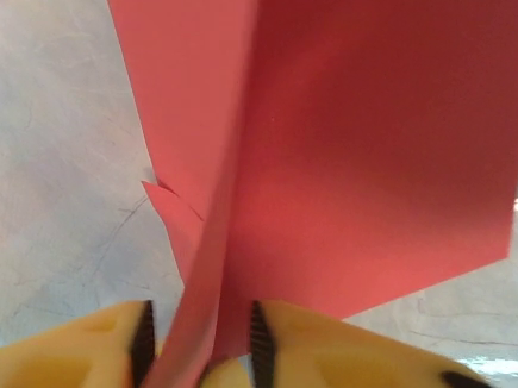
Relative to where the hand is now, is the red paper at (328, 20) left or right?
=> Right
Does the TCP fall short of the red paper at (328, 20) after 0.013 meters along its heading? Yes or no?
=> Yes
